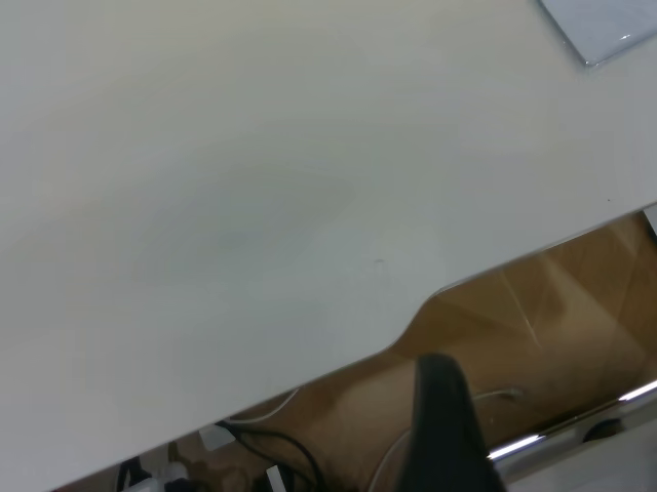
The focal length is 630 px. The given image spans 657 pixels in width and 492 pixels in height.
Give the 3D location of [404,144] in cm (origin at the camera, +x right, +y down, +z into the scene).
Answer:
(5.0, -7.9, 45.4)

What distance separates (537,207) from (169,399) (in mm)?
281

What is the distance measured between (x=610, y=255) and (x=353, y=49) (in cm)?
101.7

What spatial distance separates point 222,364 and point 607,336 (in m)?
1.064

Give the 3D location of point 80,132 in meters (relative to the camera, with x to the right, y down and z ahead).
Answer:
(-0.182, -0.087, 0.453)

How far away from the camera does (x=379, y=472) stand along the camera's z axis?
119.2cm

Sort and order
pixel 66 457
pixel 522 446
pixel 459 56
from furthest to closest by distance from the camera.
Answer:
pixel 522 446 → pixel 459 56 → pixel 66 457

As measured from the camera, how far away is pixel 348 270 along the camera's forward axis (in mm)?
430

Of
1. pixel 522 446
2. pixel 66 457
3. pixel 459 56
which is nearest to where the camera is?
pixel 66 457

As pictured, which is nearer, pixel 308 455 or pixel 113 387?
pixel 113 387

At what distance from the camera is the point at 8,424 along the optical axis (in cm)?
40.4

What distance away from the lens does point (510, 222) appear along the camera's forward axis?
440mm

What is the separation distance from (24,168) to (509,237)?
34.3cm

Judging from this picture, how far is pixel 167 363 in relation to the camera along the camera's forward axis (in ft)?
1.357

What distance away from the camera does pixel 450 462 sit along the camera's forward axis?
0.087 meters

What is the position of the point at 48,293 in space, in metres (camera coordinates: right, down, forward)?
(-0.192, 0.027, 0.425)

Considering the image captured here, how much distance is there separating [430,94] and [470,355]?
87.9cm

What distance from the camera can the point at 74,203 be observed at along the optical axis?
17.33 inches

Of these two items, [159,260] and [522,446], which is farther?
[522,446]

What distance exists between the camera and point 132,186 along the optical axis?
17.47 inches

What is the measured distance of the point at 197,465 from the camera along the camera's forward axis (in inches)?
46.57

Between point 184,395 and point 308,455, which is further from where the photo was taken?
point 308,455

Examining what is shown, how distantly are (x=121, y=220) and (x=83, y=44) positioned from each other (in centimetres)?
14.1
